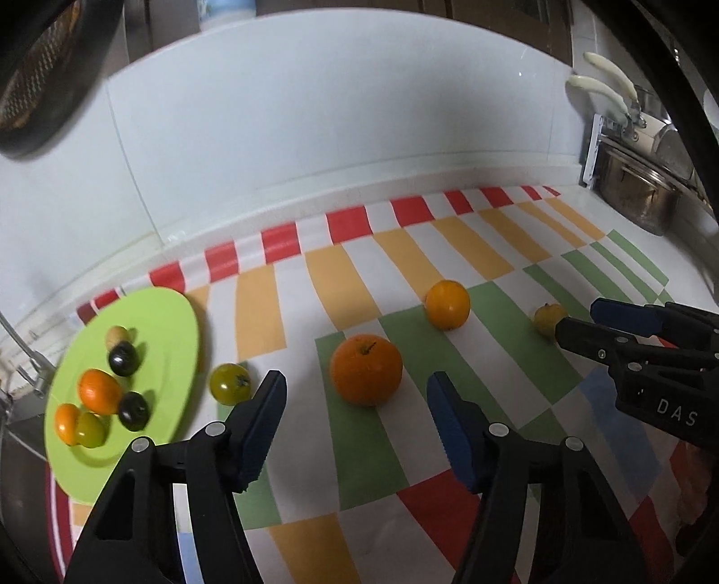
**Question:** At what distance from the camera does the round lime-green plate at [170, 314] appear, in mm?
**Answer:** The depth is 202 mm.

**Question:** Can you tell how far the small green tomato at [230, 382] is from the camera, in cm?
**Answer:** That's 15 cm.

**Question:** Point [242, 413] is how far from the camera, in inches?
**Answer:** Somewhere near 3 in.

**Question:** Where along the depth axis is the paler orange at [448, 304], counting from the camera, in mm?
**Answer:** 172 mm.

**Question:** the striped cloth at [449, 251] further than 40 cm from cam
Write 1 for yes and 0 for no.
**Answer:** 0

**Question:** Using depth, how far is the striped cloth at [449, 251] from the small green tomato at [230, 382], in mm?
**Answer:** Roughly 216 mm.

